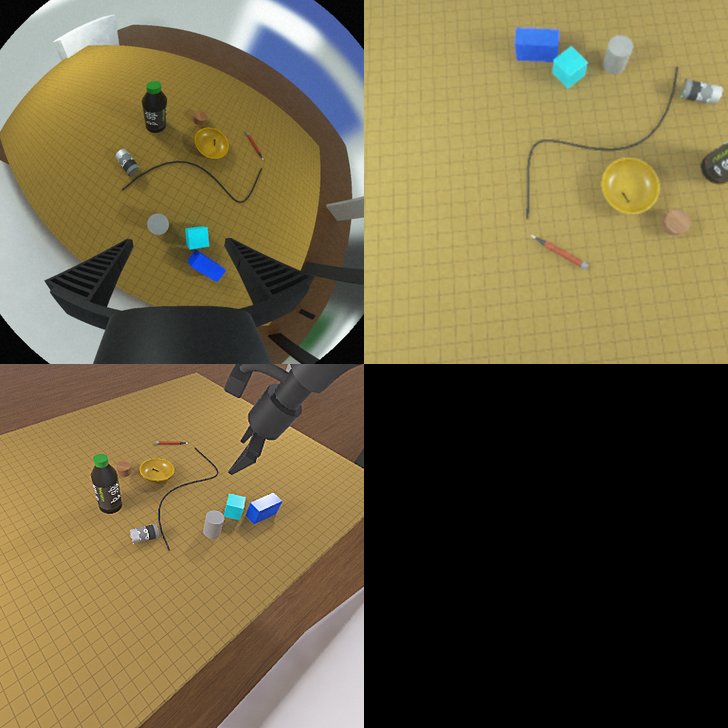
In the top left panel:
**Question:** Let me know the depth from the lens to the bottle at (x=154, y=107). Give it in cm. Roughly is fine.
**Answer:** The depth is 26 centimetres.

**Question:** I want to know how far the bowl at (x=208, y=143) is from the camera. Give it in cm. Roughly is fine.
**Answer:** Close to 37 centimetres.

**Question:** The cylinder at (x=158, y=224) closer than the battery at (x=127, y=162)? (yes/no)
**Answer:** Yes

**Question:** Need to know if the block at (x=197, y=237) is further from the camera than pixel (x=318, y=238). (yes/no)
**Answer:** No

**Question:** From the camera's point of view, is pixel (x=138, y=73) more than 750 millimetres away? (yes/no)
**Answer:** No

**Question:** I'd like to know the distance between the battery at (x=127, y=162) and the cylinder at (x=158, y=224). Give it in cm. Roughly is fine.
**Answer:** approx 15 centimetres

